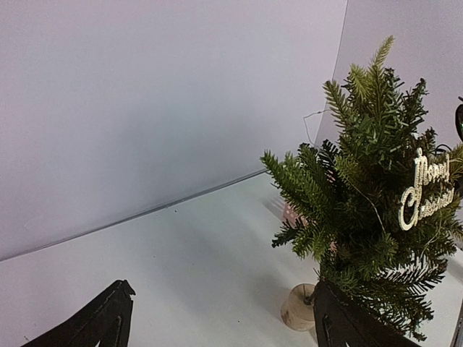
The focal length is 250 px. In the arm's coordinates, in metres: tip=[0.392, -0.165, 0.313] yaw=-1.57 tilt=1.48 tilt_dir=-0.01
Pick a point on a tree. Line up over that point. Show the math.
Tree: pixel (340, 216)
Where the gripper would land: below the picture
Gap right in the picture ≈ 0.110 m
Gap up in the picture ≈ 0.102 m
Picture right, in the arm's axes = (cos(yaw), sin(yaw)) = (cos(-1.57), sin(-1.57)) = (0.001, -1.000)
Picture up, in the arm's axes = (-sin(yaw), cos(yaw)) = (1.000, 0.001)
Move = gap right × picture right + gap up × picture up = 0.110 × (0.001, -1.000) + 0.102 × (1.000, 0.001) = (0.102, -0.110) m
Target = tip + move = (0.392, -0.165) + (0.102, -0.110) = (0.494, -0.275) m
Distance to move = √(0.102² + (-0.110)²) = 0.150 m
Lined up already (within 0.02 m)? 0.150 ≥ 0.02, so no
